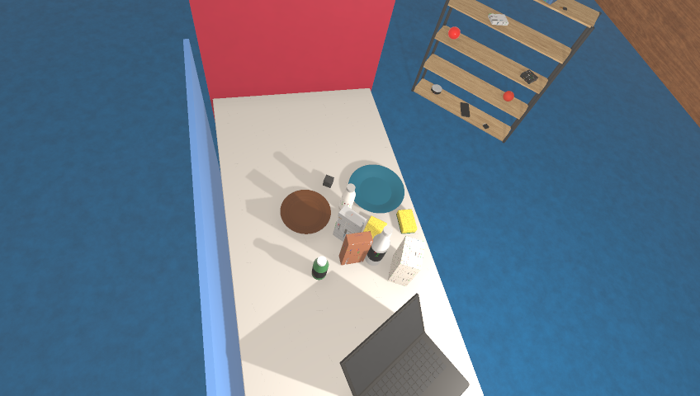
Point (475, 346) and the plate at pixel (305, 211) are 1.34 metres apart.
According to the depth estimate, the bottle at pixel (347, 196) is 1.37 metres from the camera.
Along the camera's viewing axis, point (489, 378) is 2.05 metres out.
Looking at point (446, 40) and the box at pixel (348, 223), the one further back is point (446, 40).
